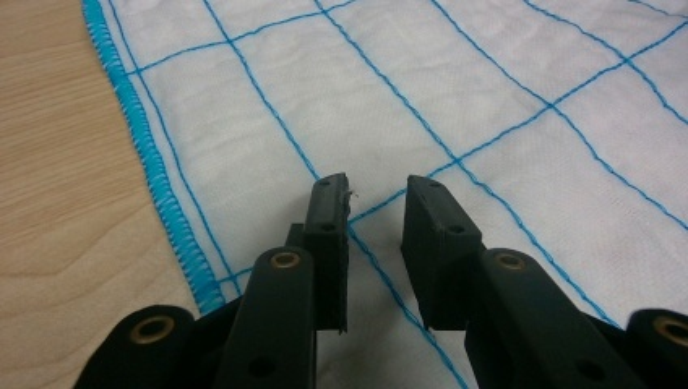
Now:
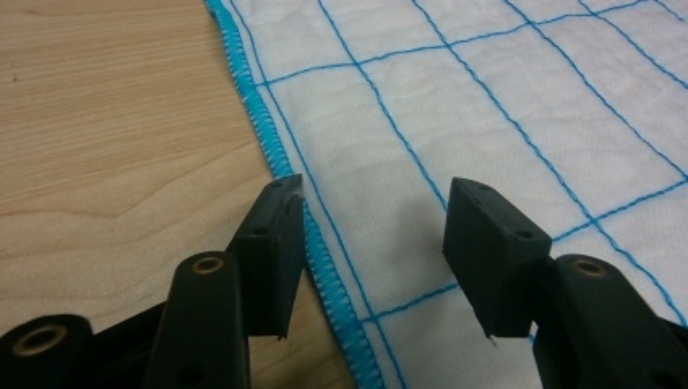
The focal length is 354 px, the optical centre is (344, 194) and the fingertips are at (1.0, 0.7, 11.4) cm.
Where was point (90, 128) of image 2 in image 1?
[21, 181]
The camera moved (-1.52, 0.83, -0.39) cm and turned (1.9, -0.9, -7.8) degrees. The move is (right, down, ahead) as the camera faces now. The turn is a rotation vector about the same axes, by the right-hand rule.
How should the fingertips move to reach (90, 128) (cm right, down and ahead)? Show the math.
Same point in image 1: (21, 181)
Lens distortion: small
Corrected for the turn = (21, 181) rotated by (-1.9, 0.9, 7.8) degrees = (36, 150)
Disparity in x = 36 - 90 = -54 px
Pixels from centre = 36 - 344 = -308 px
Depth = (focal length · move right - pixels from centre · move ahead) / disparity = (354 · (-1.52) - (-308) · (-0.39)) / (-54) = (-538.08 - 120.12) / (-54) = -658.2 / (-54) = 12.2 cm
Right of the camera = (x - centre x) · depth / focal length = (90 - 344) · 12.2 / 354 = -8.8 cm
Down from the camera = (y - centre y) · depth / focal length = (128 - 194) · 12.2 / 354 = -2.3 cm
From the fingertips = (right, down, depth) - fingertips = (-8.8, -2.3, 12.2) - (1.0, 0.7, 11.4) = (-9.8, -3.0, 0.8) cm
Is that point where the fingertips would close? no
